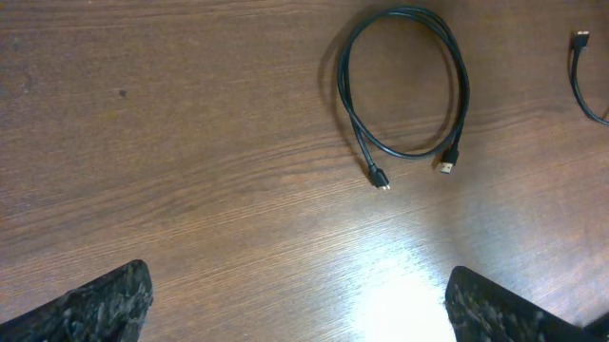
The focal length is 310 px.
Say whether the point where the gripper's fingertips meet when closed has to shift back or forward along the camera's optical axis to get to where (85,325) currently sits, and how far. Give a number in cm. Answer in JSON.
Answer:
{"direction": "back", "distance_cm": 3.0}

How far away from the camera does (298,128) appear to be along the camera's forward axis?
0.31 meters

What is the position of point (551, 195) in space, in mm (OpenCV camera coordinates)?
(347, 33, 430)

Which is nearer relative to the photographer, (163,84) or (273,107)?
(163,84)

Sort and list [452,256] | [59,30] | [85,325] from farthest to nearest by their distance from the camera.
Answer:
[452,256] > [59,30] > [85,325]

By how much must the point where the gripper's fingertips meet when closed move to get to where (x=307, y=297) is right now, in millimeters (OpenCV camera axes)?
(4, 94, 217)

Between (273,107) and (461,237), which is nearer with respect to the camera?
(273,107)

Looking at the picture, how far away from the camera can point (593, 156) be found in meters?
0.46

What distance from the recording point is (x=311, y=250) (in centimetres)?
31.5

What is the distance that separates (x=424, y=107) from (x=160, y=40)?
28.8 centimetres

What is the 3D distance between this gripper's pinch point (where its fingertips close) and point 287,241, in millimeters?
216

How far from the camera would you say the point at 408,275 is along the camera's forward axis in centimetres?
35.2

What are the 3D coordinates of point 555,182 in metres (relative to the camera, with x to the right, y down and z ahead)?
(0.355, 0.016, 0.434)

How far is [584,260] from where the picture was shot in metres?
0.45

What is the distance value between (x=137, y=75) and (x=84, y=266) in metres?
0.17

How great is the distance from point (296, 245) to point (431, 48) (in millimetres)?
280

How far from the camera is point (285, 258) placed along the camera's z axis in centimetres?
30.6

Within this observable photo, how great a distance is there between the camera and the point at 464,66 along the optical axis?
1.221ft

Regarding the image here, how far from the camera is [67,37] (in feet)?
0.82

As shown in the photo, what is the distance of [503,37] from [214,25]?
0.37m

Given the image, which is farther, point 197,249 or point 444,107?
point 444,107

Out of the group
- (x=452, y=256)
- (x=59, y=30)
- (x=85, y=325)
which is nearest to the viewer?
(x=85, y=325)

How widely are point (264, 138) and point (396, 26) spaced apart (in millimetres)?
205

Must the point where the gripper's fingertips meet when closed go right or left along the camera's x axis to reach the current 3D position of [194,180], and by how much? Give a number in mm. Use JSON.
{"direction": "left", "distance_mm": 99}

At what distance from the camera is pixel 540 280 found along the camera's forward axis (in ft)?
1.38

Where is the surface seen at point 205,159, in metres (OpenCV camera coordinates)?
(-0.092, -0.012, 0.284)

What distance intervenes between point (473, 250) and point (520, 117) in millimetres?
192
